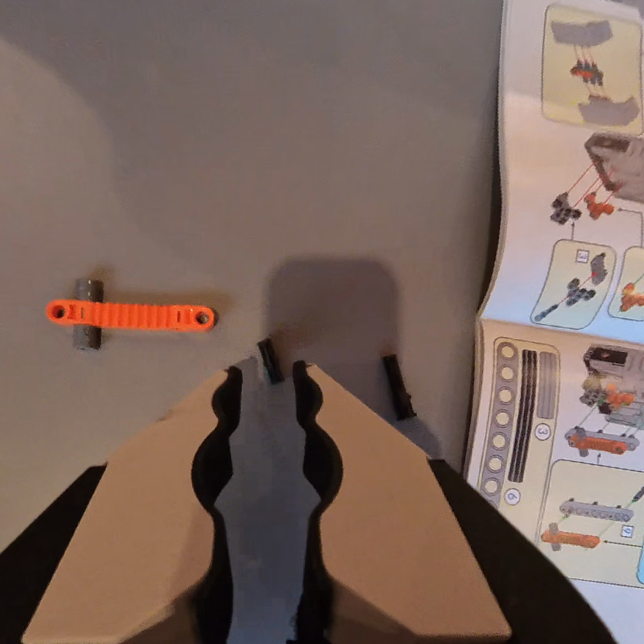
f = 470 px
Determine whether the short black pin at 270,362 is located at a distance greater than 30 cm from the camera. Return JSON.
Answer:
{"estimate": false}
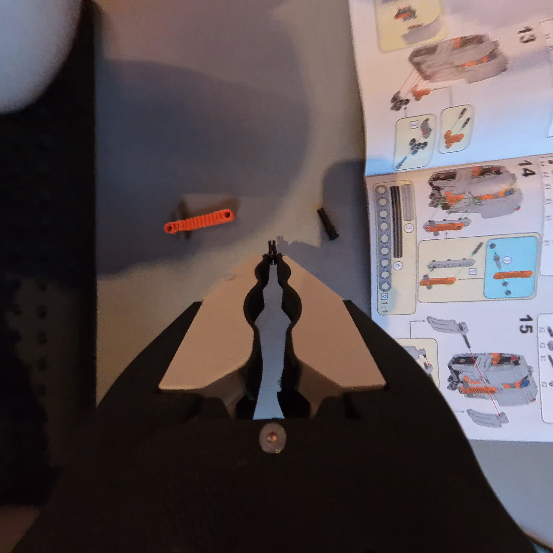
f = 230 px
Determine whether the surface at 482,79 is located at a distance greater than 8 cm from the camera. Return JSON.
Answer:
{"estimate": true}
